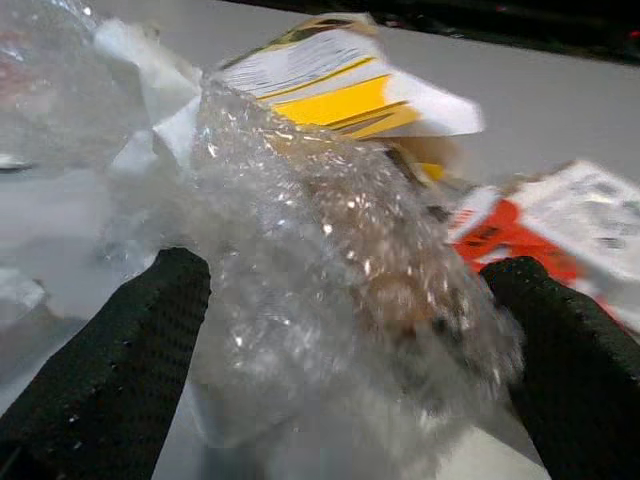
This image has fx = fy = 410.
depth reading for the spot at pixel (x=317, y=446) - 12 cm
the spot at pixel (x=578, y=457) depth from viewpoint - 7 cm
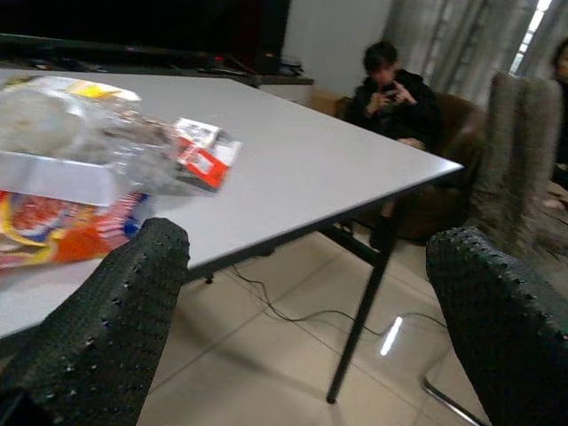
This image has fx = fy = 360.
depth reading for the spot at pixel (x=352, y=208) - 41 cm
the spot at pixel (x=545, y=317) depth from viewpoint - 6 cm
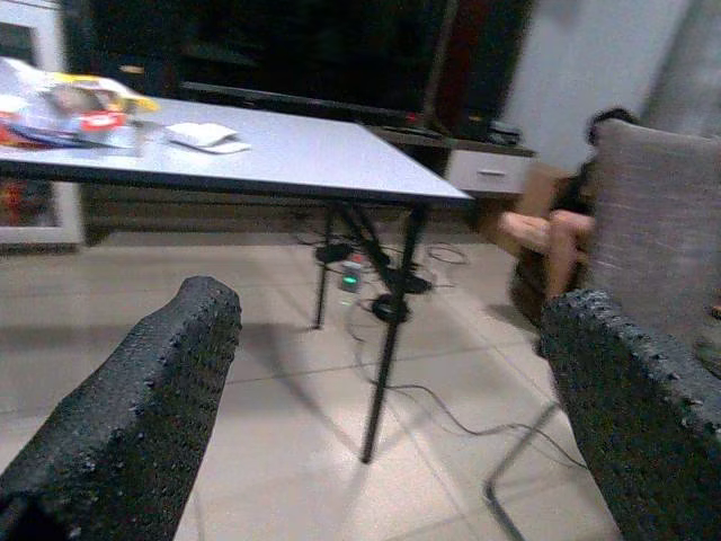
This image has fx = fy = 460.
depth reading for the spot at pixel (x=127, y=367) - 6 cm
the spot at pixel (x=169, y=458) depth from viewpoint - 7 cm
